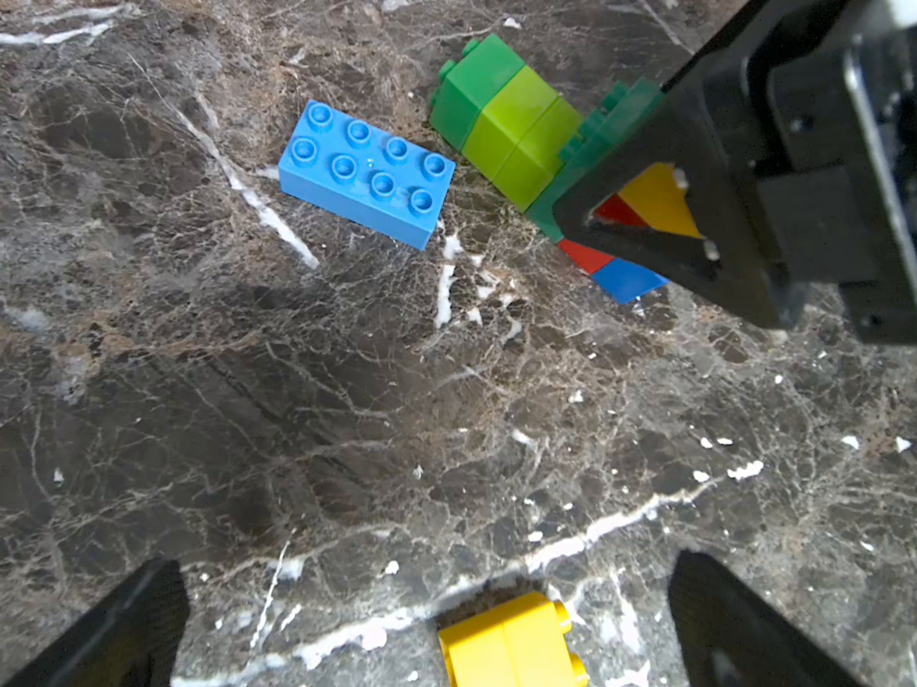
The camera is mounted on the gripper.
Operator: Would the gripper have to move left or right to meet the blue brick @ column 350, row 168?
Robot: My answer: left.
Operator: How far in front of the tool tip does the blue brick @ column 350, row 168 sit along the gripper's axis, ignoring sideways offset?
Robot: Around 0.130 m forward.
